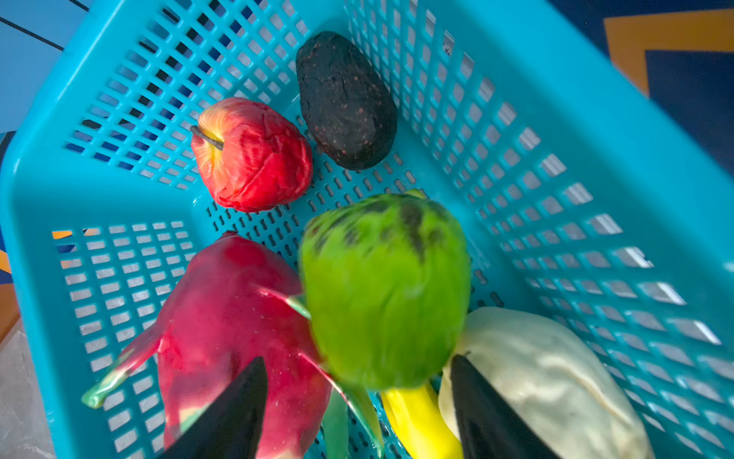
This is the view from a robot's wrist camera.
the red apple at column 255, row 159 z distance from camera (centimetres) = 15
the dark avocado at column 345, row 100 depth value (centimetres) = 14
nearer to lens (the teal basket at column 595, row 119 / point column 471, row 151) = teal basket at column 595, row 119
the banana at column 417, row 421 distance to camera (centimetres) = 14
extra depth of the dragon fruit at column 226, row 318 over the cream lumpy fruit at column 547, row 370 (centimetres) = 2
true distance the dark avocado at column 345, row 100 to the teal basket at column 595, row 119 (centimetres) = 11
point column 592, row 96 distance from lens (centimetres) = 6
sensor-to-point column 430, row 115 distance (centimetres) = 14
